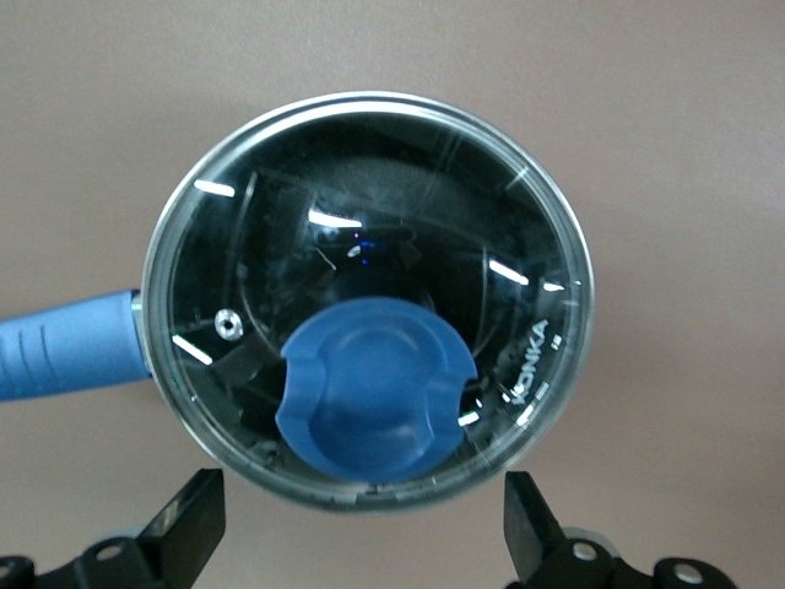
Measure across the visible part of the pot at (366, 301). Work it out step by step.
Physical size: about 16.1 cm
Edges: (244, 478), (378, 93)
Size in the image = sqrt((378 - 244)^2 + (478 - 93)^2) = 408 px
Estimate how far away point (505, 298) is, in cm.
18.5
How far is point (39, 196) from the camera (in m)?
0.241
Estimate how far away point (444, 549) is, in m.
0.330
